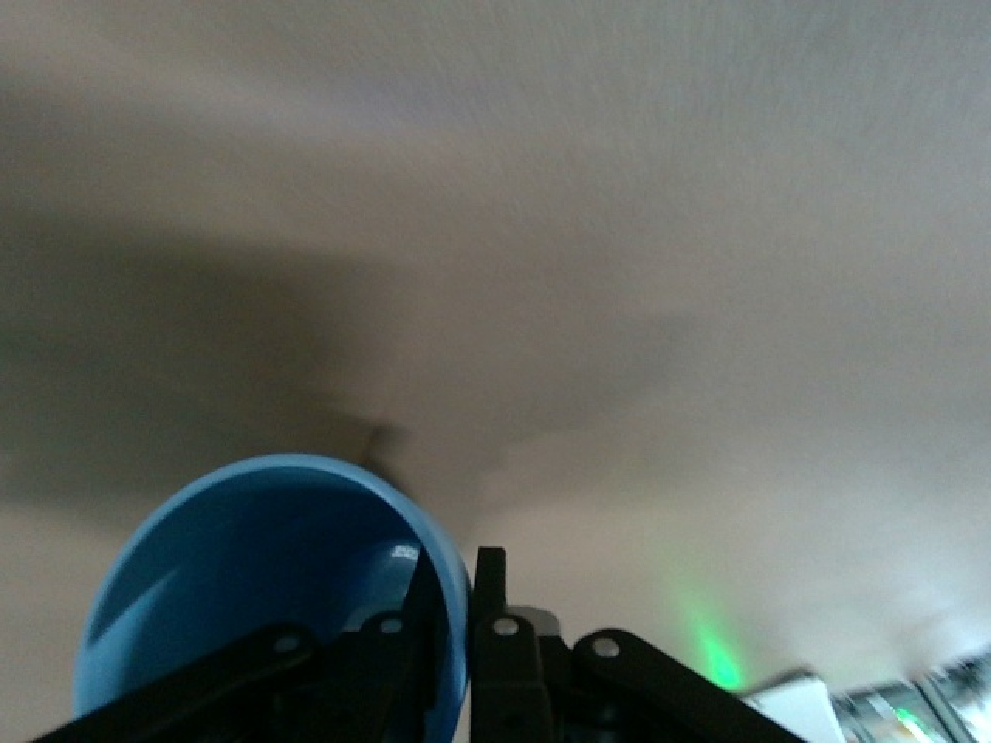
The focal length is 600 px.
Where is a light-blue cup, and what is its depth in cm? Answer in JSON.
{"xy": [281, 537], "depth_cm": 16.6}
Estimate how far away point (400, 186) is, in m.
0.122
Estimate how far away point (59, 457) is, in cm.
14.9
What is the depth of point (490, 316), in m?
0.153
